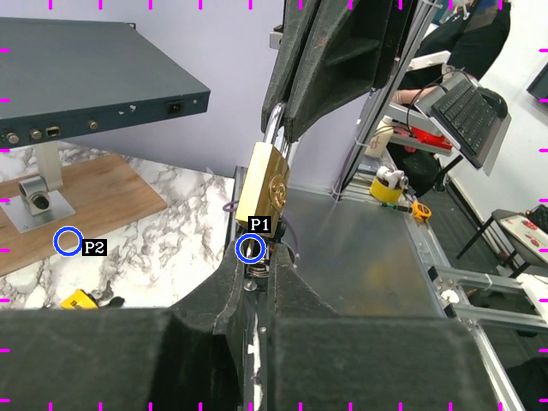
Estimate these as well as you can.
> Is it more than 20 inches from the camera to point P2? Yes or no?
Yes
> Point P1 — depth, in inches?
5.5 inches
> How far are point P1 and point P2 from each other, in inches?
24.4 inches
